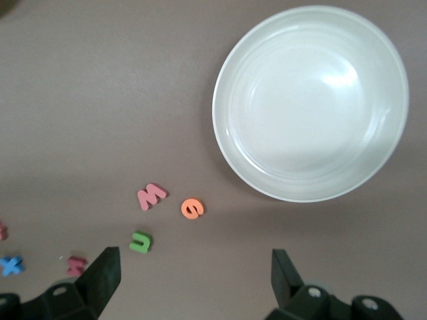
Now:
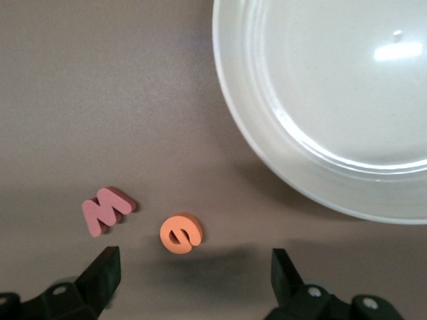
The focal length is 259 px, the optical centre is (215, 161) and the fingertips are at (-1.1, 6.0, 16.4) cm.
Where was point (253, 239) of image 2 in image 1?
[230, 210]
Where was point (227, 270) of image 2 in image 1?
[217, 227]
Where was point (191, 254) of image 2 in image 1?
[198, 219]
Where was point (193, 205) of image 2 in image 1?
[198, 192]
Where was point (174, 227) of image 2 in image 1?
[189, 205]
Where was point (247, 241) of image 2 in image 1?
[227, 212]
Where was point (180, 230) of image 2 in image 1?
[192, 206]
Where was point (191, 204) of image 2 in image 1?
[197, 192]
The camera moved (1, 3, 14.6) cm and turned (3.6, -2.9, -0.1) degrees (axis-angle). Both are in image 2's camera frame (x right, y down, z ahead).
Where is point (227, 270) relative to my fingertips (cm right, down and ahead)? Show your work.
Same point in image 1: (217, 227)
Lens distortion: small
Corrected for the turn = (217, 227) rotated by (-3.6, 2.9, 0.1) degrees = (230, 245)
Parallax in y = 245 - 270 = -25 px
Pixels from centre = 245 - 161 = 84 px
Depth = (focal length * move down - pixels from centre * move ahead) / parallax = (259 * 3 - 84 * 14.6) / (-25) = (777 - 1226.4) / (-25) = -449.4 / (-25) = 18.0 cm
Right of the camera = (x - centre x) * depth / focal length = (227 - 215) * 18.0 / 259 = 0.8 cm
Down from the camera = (y - centre y) * depth / focal length = (270 - 161) * 18.0 / 259 = 7.6 cm
Offset = (right, down, depth) - fingertips = (0.8, 7.6, 18.0) - (-1.1, 6.0, 16.4) = (1.9, 1.6, 1.6) cm
Between the fingers? no
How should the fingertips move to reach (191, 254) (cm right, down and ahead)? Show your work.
Same point in image 1: (198, 219)
Lens distortion: small, but the parallax is too slight for a reliable depth
Depth ≈ 17.5 cm
Right of the camera = (x - centre x) * depth / focal length = (191 - 215) * 17.5 / 259 = -1.6 cm
Down from the camera = (y - centre y) * depth / focal length = (254 - 161) * 17.5 / 259 = 6.3 cm
Offset = (right, down, depth) - fingertips = (-1.6, 6.3, 17.5) - (-1.1, 6.0, 16.4) = (-0.5, 0.3, 1.1) cm
Between the fingers? maybe
